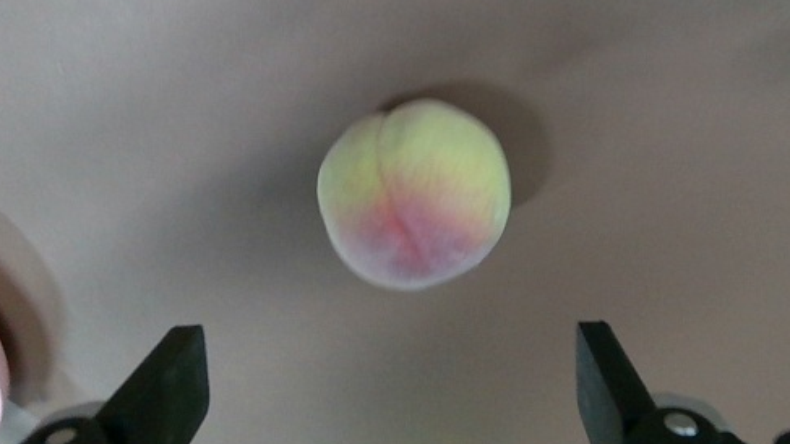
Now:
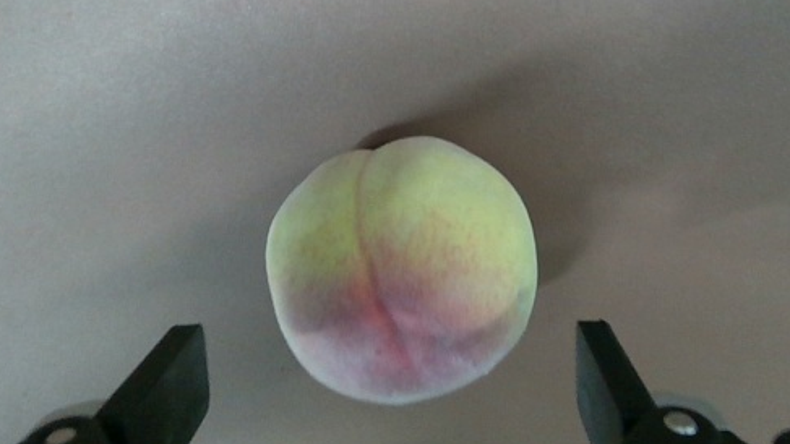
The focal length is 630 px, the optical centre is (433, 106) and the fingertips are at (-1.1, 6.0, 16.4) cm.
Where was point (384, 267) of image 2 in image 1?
[398, 193]
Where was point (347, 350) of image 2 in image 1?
[377, 249]
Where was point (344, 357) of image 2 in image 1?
[375, 253]
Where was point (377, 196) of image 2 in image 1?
[390, 146]
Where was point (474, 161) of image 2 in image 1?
[461, 115]
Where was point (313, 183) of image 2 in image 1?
[346, 139]
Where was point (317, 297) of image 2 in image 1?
[354, 215]
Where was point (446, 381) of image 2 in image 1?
[448, 268]
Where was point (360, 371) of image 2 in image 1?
[386, 263]
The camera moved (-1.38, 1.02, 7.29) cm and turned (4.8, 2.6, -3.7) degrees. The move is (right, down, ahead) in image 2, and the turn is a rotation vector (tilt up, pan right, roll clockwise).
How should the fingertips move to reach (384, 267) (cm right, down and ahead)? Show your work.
Same point in image 1: (398, 193)
Lens distortion: small
Corrected for the turn = (398, 193) rotated by (-4.8, -2.6, 3.7) degrees = (361, 245)
Disparity in x = 361 − 384 = -23 px
Pixels from centre = 361 − 433 = -72 px
Depth = (focal length × move right − pixels from centre × move ahead) / disparity = (630 × (-1.38) − (-72) × 7.29) / (-23) = (-869.4 − (-524.88)) / (-23) = -344.52 / (-23) = 15.0 cm
Right of the camera = (x − centre x) × depth / focal length = (384 − 433) × 15.0 / 630 = -1.2 cm
Down from the camera = (y − centre y) × depth / focal length = (267 − 106) × 15.0 / 630 = 3.8 cm
From the fingertips = (right, down, depth) − fingertips = (-1.2, 3.8, 15.0) − (-1.1, 6.0, 16.4) = (-0.1, -2.2, -1.4) cm
Between the fingers? no
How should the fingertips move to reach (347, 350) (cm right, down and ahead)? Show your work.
Same point in image 1: (377, 249)
Lens distortion: small
Corrected for the turn = (377, 249) rotated by (-4.8, -2.6, 3.7) degrees = (335, 302)
Disparity in y = 302 − 350 = -48 px
Pixels from centre = 302 − 106 = 196 px
Depth = (focal length × move down − pixels from centre × move ahead) / disparity = (630 × 1.02 − 196 × 7.29) / (-48) = (642.6 − 1428.84) / (-48) = -786.24 / (-48) = 16.4 cm
Right of the camera = (x − centre x) × depth / focal length = (347 − 433) × 16.4 / 630 = -2.2 cm
Down from the camera = (y − centre y) × depth / focal length = (350 − 106) × 16.4 / 630 = 6.4 cm
From the fingertips = (right, down, depth) − fingertips = (-2.2, 6.4, 16.4) − (-1.1, 6.0, 16.4) = (-1.1, 0.4, 0.0) cm
Between the fingers? yes
